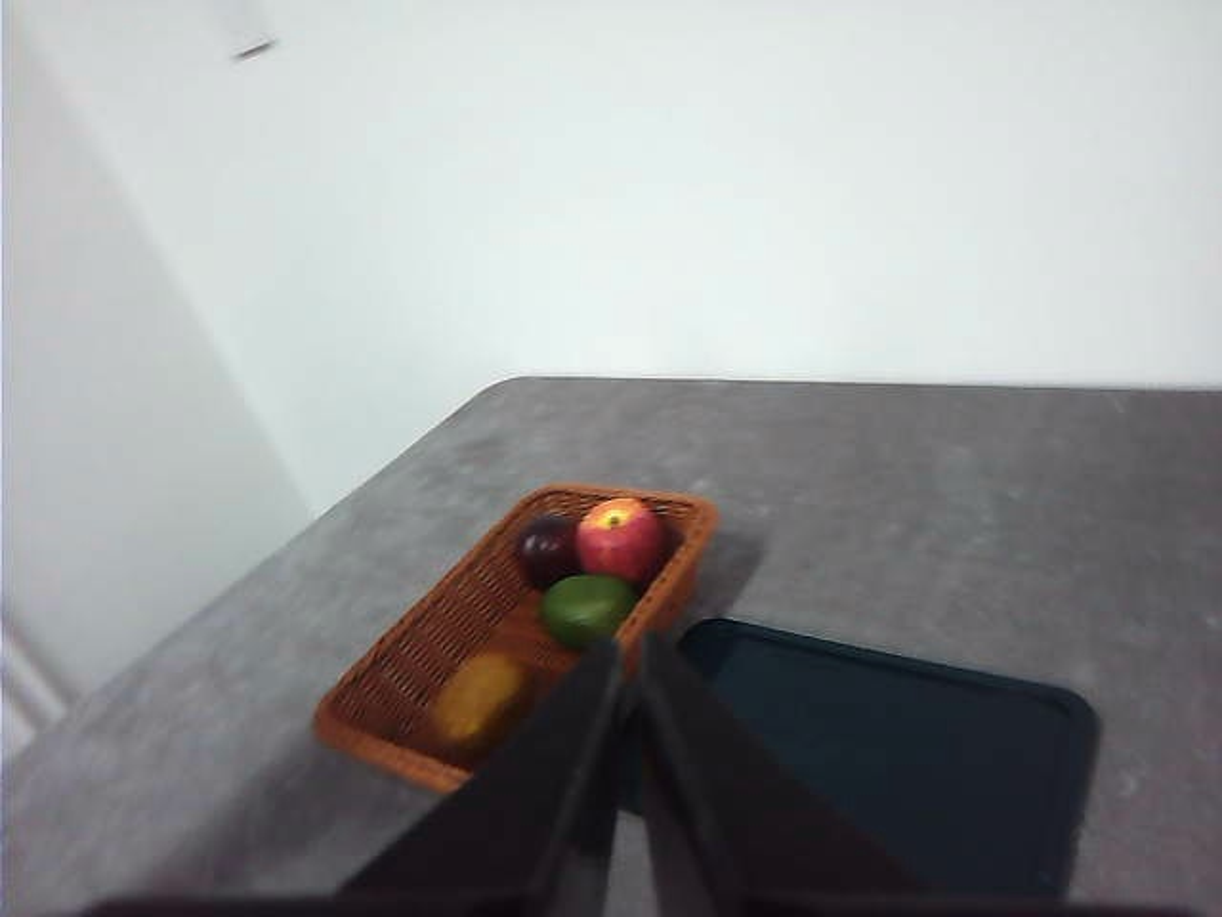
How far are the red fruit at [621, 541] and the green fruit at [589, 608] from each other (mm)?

58 mm

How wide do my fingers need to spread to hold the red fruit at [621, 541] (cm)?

6.9 cm

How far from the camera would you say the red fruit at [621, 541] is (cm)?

63.8 cm

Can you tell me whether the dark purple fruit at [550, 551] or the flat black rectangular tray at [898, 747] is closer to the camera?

the flat black rectangular tray

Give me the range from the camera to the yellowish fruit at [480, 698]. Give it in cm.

56.1 cm

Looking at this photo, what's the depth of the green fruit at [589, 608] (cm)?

60.7 cm

